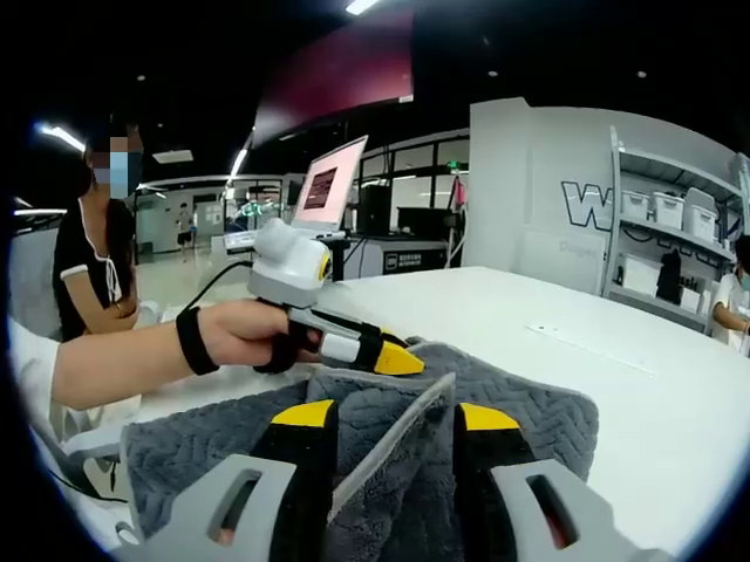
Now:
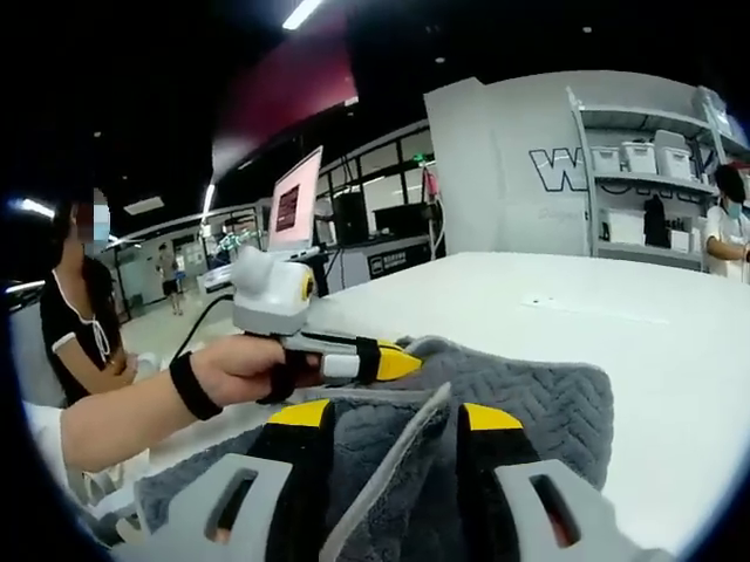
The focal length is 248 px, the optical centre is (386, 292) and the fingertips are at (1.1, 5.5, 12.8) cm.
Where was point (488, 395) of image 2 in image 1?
[485, 402]
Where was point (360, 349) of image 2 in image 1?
[363, 336]
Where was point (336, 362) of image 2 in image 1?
[336, 343]
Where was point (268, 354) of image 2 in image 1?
[273, 322]
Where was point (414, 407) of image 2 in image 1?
[418, 393]
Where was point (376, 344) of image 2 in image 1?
[379, 333]
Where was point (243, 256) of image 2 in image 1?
[269, 226]
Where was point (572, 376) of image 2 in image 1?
[564, 401]
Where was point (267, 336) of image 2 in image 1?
[278, 305]
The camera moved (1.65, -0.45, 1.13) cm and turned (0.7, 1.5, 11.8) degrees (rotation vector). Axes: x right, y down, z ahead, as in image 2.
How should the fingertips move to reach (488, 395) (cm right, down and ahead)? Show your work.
Same point in image 1: (485, 402)
Lens distortion: too large to triangulate
Depth by eye: about 18.1 cm
Right of the camera: about 8.5 cm
Down from the camera: about 8.6 cm
From the fingertips = (right, down, depth) - fingertips = (8.5, 8.6, 18.1) - (1.1, 5.5, 12.8) = (7.4, 3.1, 5.3) cm
Would the fingertips close on that exact spot? no
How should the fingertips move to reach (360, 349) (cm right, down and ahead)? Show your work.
Same point in image 1: (363, 336)
Lens distortion: small
With the camera's turn undone = (363, 336) rotated by (-0.7, -1.5, -11.8) degrees = (366, 344)
Shift in x = 366 - 360 = 6 px, too small to triangulate
Depth by eye: about 21.2 cm
Right of the camera = (x - centre x) * depth / focal length = (360 - 386) * 21.2 / 248 = -2.2 cm
Down from the camera = (y - centre y) * depth / focal length = (349 - 292) * 21.2 / 248 = 4.9 cm
From the fingertips = (right, down, depth) - fingertips = (-2.2, 4.9, 21.2) - (1.1, 5.5, 12.8) = (-3.3, -0.6, 8.4) cm
Would the fingertips close on that exact spot? no
